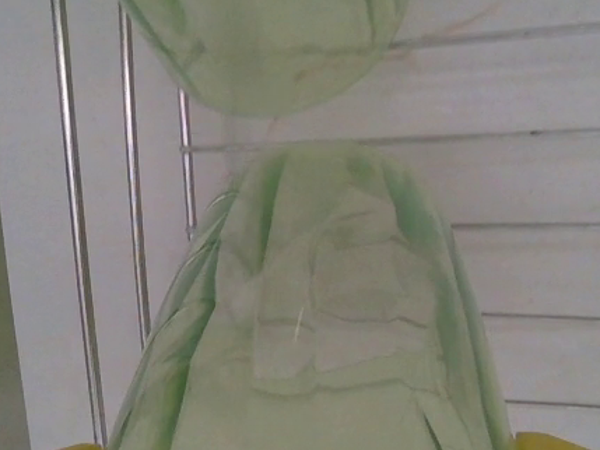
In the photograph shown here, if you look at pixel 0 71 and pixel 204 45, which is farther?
pixel 0 71

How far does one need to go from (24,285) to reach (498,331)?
0.683ft

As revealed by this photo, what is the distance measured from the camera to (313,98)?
21.2 cm

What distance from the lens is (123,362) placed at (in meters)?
0.243

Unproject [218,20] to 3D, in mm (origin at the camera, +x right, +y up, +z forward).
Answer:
(-30, 75, 208)

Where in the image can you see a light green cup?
[304, 408]

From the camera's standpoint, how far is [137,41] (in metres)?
0.226

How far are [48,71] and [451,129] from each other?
0.168m

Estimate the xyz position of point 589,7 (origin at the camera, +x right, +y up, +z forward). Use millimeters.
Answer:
(97, 73, 191)

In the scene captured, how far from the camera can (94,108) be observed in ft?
0.765

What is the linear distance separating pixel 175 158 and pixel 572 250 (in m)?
0.157

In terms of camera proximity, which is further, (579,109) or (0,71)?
(0,71)

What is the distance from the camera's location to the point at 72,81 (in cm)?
23.4

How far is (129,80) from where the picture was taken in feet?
0.749

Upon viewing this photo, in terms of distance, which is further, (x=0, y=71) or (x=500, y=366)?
(x=0, y=71)

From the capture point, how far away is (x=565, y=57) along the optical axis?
194 mm

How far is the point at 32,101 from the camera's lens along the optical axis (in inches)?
9.40

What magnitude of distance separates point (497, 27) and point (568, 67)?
0.028 metres
